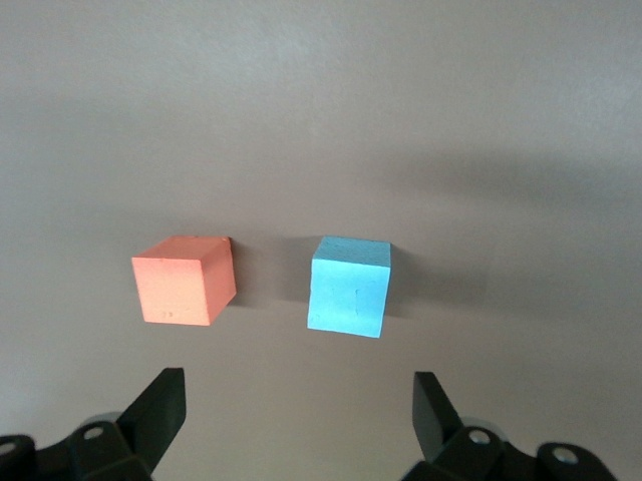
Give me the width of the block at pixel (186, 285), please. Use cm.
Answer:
8.4 cm
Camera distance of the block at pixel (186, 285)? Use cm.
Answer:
31.3 cm
